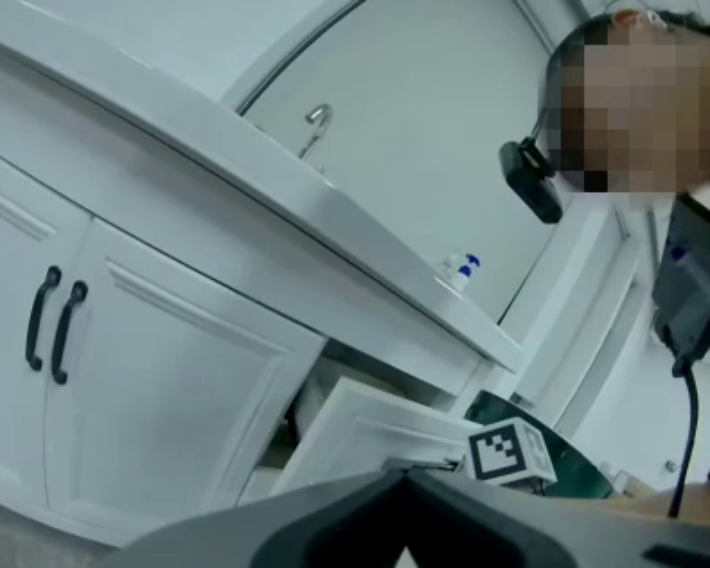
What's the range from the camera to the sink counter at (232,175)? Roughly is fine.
24 cm

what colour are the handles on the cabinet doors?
black

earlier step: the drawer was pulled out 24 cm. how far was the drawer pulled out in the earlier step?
it was pulled out 24 cm.

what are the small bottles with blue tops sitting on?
the white counter

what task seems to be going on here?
it looks like someone is opening or closing a drawer in a bathroom vanity.

